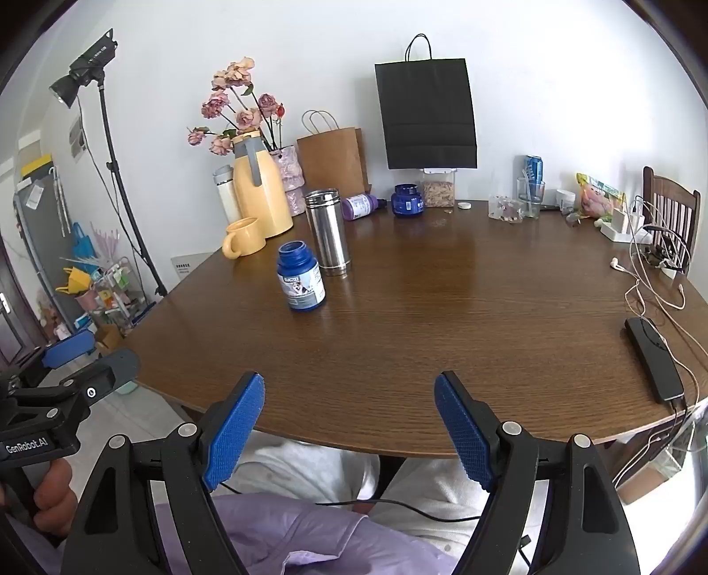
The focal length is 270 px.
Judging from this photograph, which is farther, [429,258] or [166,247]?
[166,247]

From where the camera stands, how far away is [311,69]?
2.057 feet

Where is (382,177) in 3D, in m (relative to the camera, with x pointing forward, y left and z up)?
(0.806, -0.103, 0.390)

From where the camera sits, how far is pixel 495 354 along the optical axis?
0.929 feet

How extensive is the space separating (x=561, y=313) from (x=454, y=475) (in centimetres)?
27.1

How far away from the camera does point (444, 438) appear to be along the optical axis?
21.5cm

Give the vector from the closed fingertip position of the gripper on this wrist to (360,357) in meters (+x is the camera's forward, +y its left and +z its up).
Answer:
(0.191, -0.011, -0.034)

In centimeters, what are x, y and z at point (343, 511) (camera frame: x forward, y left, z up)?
(21.7, 0.7, -21.9)

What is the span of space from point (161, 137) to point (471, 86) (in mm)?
1253

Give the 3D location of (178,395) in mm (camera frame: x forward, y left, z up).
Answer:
(298, 235, -131)

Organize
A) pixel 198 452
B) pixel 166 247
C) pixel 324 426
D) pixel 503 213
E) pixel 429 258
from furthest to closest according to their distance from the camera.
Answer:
pixel 166 247, pixel 503 213, pixel 429 258, pixel 324 426, pixel 198 452

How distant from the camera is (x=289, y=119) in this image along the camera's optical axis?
74.3cm

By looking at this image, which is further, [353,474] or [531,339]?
[353,474]

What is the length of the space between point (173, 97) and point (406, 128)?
3.251 feet

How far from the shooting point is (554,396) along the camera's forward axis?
0.708ft

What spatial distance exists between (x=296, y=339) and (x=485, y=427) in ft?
1.044

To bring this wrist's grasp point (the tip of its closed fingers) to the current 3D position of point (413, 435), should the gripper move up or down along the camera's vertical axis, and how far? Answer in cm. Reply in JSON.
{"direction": "down", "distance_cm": 9.1}

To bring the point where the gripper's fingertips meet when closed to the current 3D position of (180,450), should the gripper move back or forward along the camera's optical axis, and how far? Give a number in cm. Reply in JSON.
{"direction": "back", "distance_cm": 7.2}

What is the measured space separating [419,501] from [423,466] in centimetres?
6.0

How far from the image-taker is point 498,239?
521 mm

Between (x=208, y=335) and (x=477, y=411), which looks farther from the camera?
(x=208, y=335)

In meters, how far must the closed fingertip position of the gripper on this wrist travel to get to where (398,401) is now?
0.155

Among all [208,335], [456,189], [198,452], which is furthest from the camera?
[456,189]

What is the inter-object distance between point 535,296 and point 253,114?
2.596 feet

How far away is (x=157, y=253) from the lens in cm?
126.9

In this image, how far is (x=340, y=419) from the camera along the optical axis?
253 millimetres

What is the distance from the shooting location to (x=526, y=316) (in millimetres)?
321
